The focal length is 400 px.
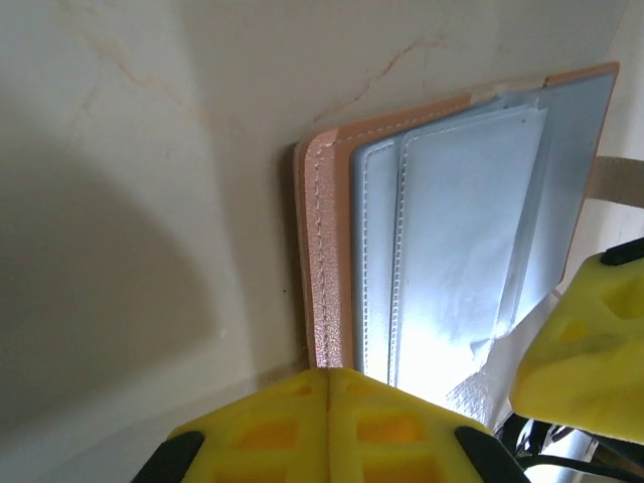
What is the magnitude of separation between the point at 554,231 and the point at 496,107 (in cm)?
9.9

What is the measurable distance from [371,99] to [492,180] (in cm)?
5.6

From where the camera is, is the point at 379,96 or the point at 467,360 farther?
the point at 467,360

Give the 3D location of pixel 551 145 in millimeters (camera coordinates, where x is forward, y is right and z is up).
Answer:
(148, 87, 36)

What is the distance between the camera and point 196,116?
63mm

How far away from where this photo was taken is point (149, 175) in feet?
0.202

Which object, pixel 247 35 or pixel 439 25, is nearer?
pixel 247 35

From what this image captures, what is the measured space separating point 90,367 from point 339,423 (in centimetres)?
4.3

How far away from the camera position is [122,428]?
73 millimetres

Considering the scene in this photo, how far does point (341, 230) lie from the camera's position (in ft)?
0.277

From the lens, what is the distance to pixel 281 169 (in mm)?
77

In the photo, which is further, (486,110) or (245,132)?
(486,110)

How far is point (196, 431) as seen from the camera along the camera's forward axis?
6.5 cm

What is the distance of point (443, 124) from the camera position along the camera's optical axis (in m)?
0.095

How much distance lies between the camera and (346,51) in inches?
3.08

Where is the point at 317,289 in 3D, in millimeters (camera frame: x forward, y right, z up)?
(86, -1, -11)

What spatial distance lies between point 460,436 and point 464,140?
7.3cm

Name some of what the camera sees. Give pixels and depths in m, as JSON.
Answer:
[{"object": "card holder", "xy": [453, 221], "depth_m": 0.113}]
